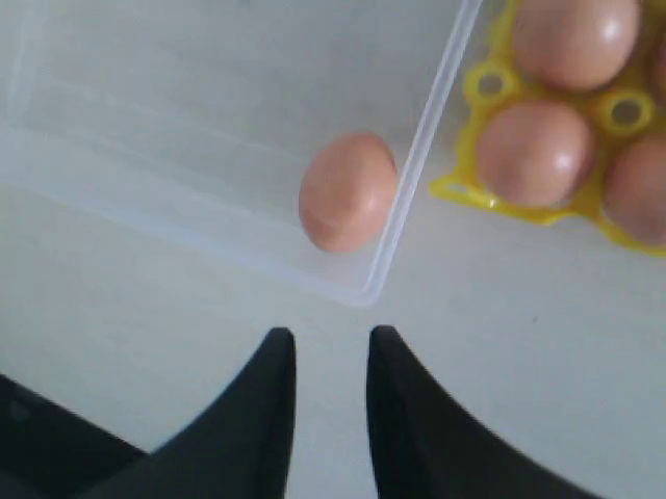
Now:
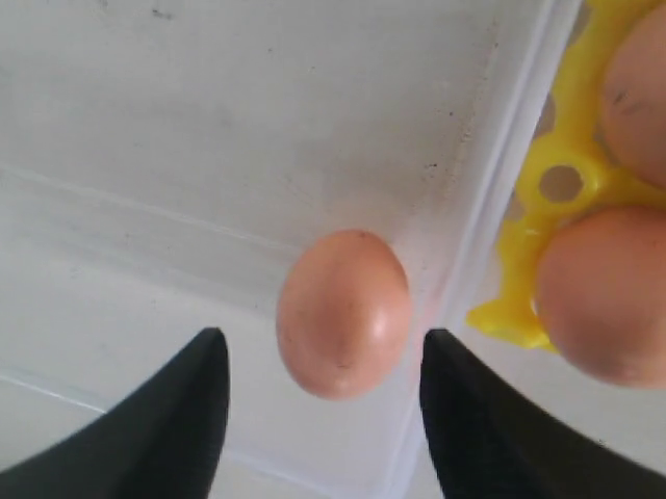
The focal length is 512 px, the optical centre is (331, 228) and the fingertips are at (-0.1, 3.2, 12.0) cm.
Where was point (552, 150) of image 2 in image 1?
[488, 66]
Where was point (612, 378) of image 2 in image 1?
[512, 195]
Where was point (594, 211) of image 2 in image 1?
[511, 104]
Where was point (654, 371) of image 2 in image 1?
[531, 174]
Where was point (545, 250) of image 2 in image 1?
[484, 129]
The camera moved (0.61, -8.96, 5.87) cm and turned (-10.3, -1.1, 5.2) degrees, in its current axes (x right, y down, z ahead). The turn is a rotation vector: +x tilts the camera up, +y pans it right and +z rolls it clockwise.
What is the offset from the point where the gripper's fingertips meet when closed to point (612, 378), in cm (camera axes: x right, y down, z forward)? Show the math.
Match in image 1: (512, 195)
Lens distortion: small
With the camera's turn undone = (512, 195) rotated by (10.3, 1.1, -5.2) degrees = (521, 82)
Shift in y = 82 - 378 = -296 px
Pixels from centre = 82 - 228 = -146 px
Depth = (focal length * move down - pixels from centre * move ahead) / shift = (512 * (-8.96) - (-146) * 5.87) / (-296) = (-4587.52 - (-857.02)) / (-296) = -3730.5 / (-296) = 12.6 cm
Right of the camera = (x - centre x) * depth / focal length = (612 - 331) * 12.6 / 512 = 6.9 cm
Down from the camera = (y - centre y) * depth / focal length = (378 - 228) * 12.6 / 512 = 3.7 cm
Offset = (right, down, depth) - fingertips = (6.9, 3.7, 12.6) - (-0.1, 3.2, 12.0) = (7.0, 0.5, 0.6) cm
Between the fingers? no
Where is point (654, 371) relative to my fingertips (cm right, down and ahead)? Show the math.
Match in image 1: (531, 174)
Lens distortion: small
With the camera's turn undone = (531, 174) rotated by (10.3, 1.1, -5.2) degrees = (540, 58)
Shift in y = 58 - 371 = -313 px
Pixels from centre = 58 - 228 = -170 px
Depth = (focal length * move down - pixels from centre * move ahead) / shift = (512 * (-8.96) - (-170) * 5.87) / (-313) = (-4587.52 - (-997.9)) / (-313) = -3589.62 / (-313) = 11.5 cm
Right of the camera = (x - centre x) * depth / focal length = (654 - 331) * 11.5 / 512 = 7.3 cm
Down from the camera = (y - centre y) * depth / focal length = (371 - 228) * 11.5 / 512 = 3.2 cm
Offset = (right, down, depth) - fingertips = (7.3, 3.2, 11.5) - (-0.1, 3.2, 12.0) = (7.4, 0.0, -0.5) cm
Between the fingers? no
